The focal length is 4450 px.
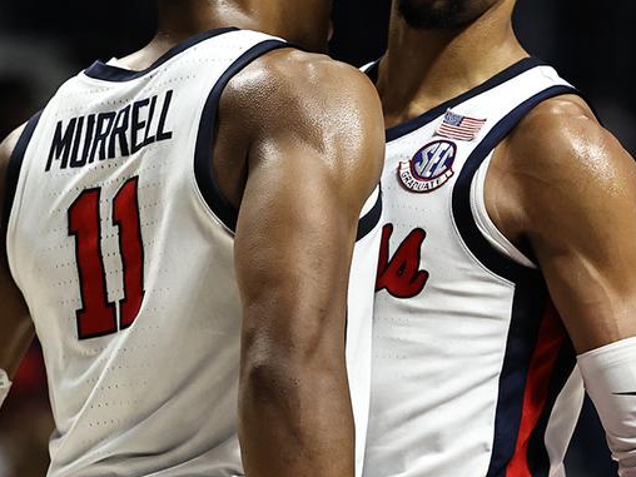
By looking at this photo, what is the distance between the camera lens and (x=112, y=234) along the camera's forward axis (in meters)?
6.71

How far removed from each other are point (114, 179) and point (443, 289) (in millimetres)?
1001

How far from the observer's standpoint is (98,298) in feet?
22.2

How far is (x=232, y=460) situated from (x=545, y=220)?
1.15m

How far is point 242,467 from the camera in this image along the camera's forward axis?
637 centimetres

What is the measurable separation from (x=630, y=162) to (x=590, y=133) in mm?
95

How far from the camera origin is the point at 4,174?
7.19 meters

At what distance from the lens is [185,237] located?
650cm

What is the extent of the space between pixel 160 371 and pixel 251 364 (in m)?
0.55

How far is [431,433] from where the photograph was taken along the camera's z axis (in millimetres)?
7459

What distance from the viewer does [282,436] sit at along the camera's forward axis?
595 centimetres

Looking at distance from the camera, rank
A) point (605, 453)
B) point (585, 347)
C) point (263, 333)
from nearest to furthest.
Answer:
1. point (263, 333)
2. point (585, 347)
3. point (605, 453)

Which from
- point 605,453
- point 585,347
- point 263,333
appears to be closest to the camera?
point 263,333

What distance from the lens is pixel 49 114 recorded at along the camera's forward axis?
281 inches

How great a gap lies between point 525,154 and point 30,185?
0.97 metres

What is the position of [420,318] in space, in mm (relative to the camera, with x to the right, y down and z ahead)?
(174, 136, 7565)

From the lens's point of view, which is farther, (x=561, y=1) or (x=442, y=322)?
(x=561, y=1)

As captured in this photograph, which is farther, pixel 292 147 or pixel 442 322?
pixel 442 322

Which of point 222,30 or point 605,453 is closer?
point 222,30

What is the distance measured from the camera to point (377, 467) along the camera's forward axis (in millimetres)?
7493

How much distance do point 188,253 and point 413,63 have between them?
170 cm

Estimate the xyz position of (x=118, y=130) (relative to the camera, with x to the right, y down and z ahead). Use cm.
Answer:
(-30, -16, 679)

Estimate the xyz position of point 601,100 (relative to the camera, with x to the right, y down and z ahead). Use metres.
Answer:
(1.33, -0.65, 20.86)
